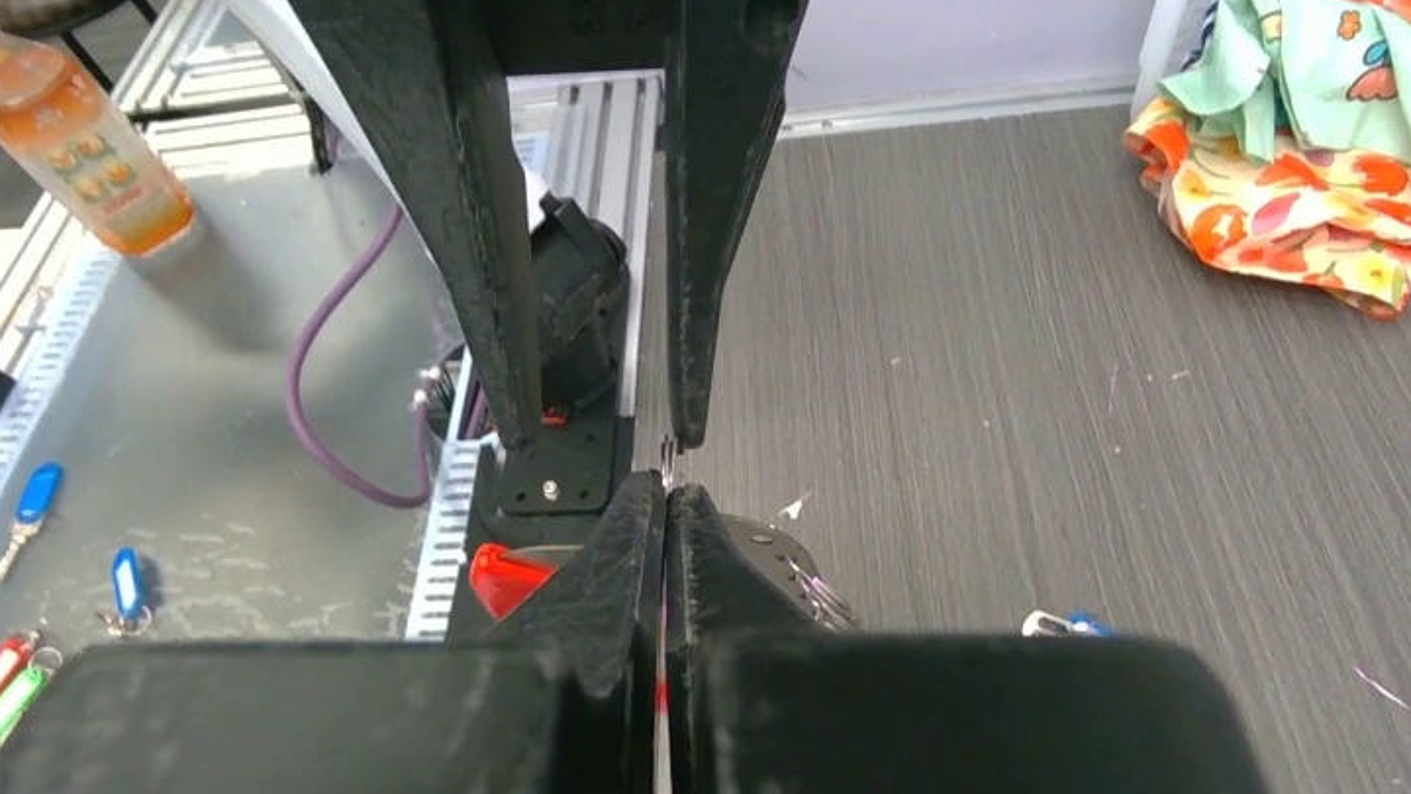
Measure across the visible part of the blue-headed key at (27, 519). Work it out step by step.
Actual size ~ 8.5 cm
Edge pixels: (1, 582), (52, 463)
Size in the image = sqrt((52 - 1)**2 + (582 - 463)**2) = 129 px
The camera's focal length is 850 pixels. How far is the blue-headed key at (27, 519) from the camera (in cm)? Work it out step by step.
Depth = focal length * actual size / size in the image = 850 * 8.5 / 129 = 56.0 cm
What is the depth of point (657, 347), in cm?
58.4
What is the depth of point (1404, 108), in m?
0.505
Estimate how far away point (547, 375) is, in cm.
51.4
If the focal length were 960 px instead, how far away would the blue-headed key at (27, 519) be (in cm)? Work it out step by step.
Depth = focal length * actual size / size in the image = 960 * 8.5 / 129 = 63.3 cm
